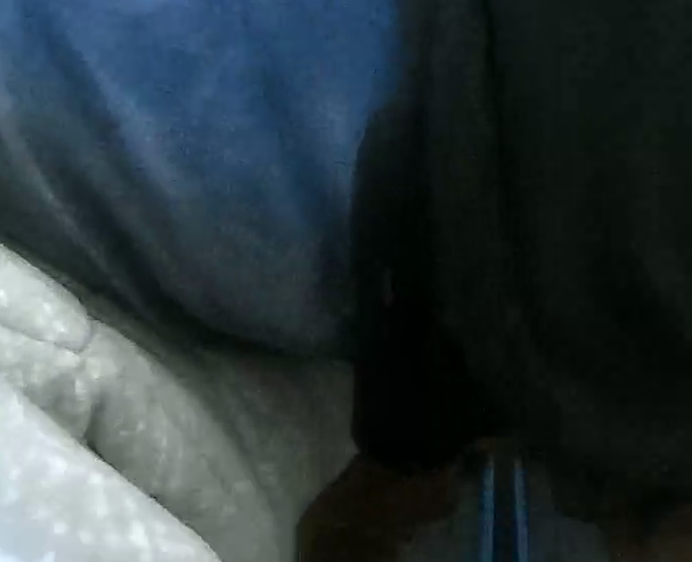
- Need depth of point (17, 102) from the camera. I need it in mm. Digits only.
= 106
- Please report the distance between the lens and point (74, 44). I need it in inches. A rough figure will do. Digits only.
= 4
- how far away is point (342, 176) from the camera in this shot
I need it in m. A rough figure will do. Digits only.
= 0.12
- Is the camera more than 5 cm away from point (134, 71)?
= Yes.
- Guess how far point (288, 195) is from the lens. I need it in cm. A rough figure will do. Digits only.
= 12
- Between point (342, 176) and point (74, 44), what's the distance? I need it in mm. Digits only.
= 60
